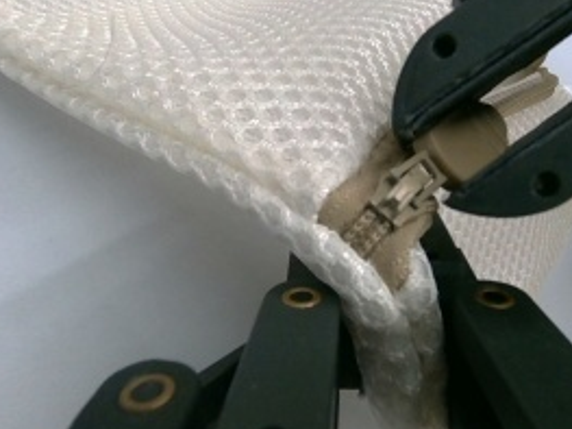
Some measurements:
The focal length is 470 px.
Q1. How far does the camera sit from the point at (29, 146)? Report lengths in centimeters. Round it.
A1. approx. 10 centimeters

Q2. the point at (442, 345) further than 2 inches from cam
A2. yes

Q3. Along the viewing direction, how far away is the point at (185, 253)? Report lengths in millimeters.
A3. approx. 107 millimeters

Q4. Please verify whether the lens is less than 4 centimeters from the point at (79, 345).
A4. no

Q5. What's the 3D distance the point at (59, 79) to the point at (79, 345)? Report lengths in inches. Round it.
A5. approx. 2 inches

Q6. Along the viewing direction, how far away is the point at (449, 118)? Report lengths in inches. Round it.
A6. approx. 2 inches

